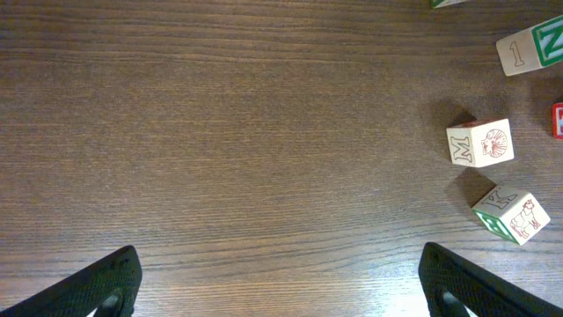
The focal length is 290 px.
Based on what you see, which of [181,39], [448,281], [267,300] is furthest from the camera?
[267,300]

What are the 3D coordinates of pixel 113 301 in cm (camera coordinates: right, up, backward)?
(-4.9, -4.1, -8.2)

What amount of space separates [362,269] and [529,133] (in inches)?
7.17

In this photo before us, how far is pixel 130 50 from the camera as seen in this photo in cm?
21.3

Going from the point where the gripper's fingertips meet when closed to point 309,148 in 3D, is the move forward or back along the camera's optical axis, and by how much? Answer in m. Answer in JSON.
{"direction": "forward", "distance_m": 0.133}

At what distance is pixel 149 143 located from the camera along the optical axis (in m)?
0.22

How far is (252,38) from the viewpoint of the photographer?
0.717ft

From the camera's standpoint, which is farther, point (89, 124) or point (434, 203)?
point (434, 203)

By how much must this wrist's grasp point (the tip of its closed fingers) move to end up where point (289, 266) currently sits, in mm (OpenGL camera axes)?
(7, -54, -139)

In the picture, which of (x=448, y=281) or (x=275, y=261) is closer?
(x=448, y=281)

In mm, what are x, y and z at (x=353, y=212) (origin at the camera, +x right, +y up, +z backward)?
(58, -44, -235)

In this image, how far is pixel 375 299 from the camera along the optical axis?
242mm

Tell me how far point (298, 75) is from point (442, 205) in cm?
16.2

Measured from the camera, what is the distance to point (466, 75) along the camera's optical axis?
23.2 cm

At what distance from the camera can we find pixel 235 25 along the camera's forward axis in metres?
0.22

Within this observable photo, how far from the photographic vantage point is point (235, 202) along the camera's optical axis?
0.23 m

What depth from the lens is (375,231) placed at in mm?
237

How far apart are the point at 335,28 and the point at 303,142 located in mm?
92

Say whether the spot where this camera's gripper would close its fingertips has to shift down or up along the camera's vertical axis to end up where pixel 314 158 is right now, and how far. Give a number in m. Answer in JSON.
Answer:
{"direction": "up", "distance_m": 0.034}

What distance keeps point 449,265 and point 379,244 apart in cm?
16.7

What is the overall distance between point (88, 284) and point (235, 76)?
0.584ft

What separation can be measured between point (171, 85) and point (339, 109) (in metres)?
0.13

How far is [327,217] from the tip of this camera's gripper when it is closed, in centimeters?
14.4

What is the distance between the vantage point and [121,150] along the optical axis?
218 millimetres

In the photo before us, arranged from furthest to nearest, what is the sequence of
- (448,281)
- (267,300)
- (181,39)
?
(267,300)
(181,39)
(448,281)

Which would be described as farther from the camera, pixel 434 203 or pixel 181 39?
pixel 434 203

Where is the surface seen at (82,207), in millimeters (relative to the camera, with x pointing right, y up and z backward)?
(-156, -37, -220)
